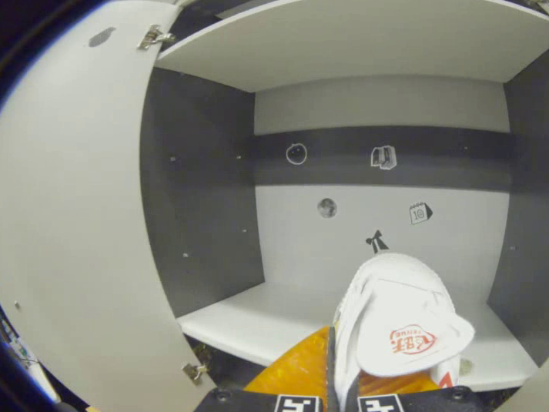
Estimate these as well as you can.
I want to know how far the surface at x=203, y=333 is from the camera. Tell me briefly.
Answer:
The surface at x=203, y=333 sits about 29.3cm away.
Tell me the distance between the surface at x=288, y=59 and the surface at x=203, y=333. Tell me briefly.
Answer:
About 46.7cm, straight-line.
Find the distance between the surface at x=340, y=166 and the camera. Tell me briefly.
Answer:
Around 42.3cm.
